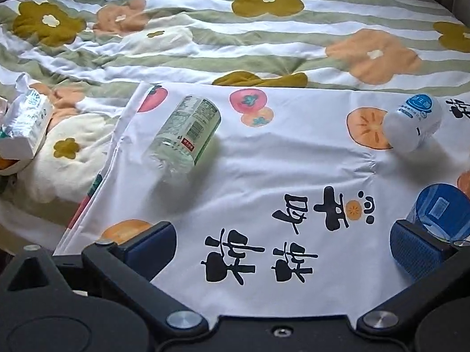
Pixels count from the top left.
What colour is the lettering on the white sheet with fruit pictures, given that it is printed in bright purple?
The large lettering is black, not purple.
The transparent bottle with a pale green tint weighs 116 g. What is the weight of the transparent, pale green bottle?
116 g
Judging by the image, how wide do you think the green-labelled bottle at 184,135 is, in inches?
2.4 inches
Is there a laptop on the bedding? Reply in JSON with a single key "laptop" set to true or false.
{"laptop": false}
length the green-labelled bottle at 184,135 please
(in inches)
4.6 inches
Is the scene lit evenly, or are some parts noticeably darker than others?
The lighting is uneven, with the lower corners and left edge darker than the middle.
